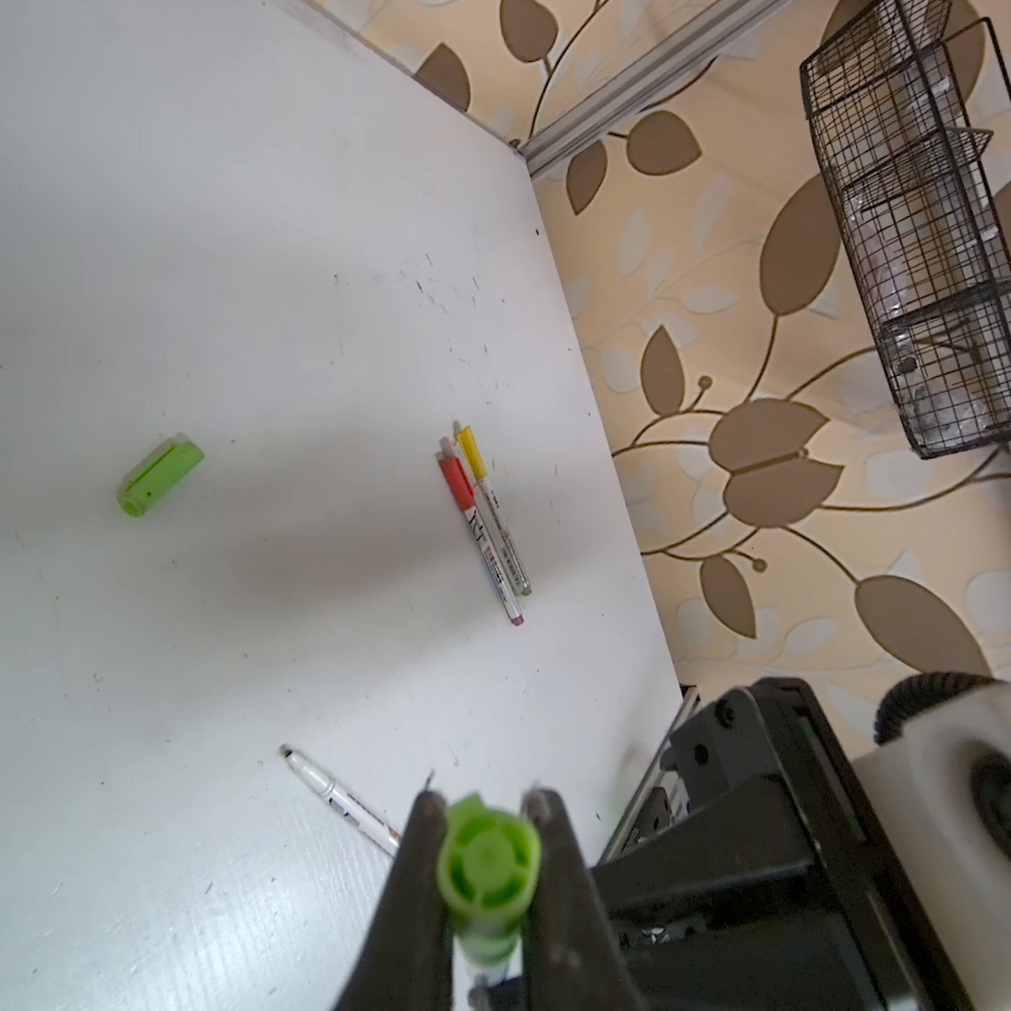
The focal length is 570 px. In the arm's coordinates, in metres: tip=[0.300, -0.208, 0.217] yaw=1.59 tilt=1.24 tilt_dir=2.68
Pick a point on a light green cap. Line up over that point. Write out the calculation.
Light green cap: pixel (488, 862)
Spot straight below the gripper: (36, 840)
Gap right in the image ≈ -0.023 m, after correcting for the viewing angle (in raw pixels, the point is right of the landing spot)
Gap up in the image ≈ -0.005 m
Image right, in the arm's axes = (cos(yaw), sin(yaw)) = (cos(1.59), sin(1.59)) = (-0.019, 1.000)
Image up, in the arm's axes = (-sin(yaw), cos(yaw)) = (-1.000, -0.019)
Move = gap right × image right + gap up × image up = -0.023 × (-0.019, 1.000) + (-0.005) × (-1.000, -0.019) = (0.005, -0.023) m
Target = tip + move = (0.300, -0.208) + (0.005, -0.023) = (0.305, -0.231) m
Distance to move = √(0.005² + (-0.023)²) = 0.024 m
Lined up already (within 0.02 m)? 0.024 ≥ 0.02, so no
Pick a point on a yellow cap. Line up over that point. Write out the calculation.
Yellow cap: pixel (473, 451)
Spot straight below the gripper: (36, 840)
Gap right in the image ≈ 0.209 m
Gap up in the image ≈ 0.258 m
Image right, in the arm's axes = (cos(yaw), sin(yaw)) = (cos(1.59), sin(1.59)) = (-0.019, 1.000)
Image up, in the arm's axes = (-sin(yaw), cos(yaw)) = (-1.000, -0.019)
Move = gap right × image right + gap up × image up = 0.209 × (-0.019, 1.000) + 0.258 × (-1.000, -0.019) = (-0.262, 0.204) m
Target = tip + move = (0.300, -0.208) + (-0.262, 0.204) = (0.038, -0.004) m
Distance to move = √((-0.262)² + 0.204²) = 0.332 m
Lined up already (within 0.02 m)? 0.332 ≥ 0.02, so no
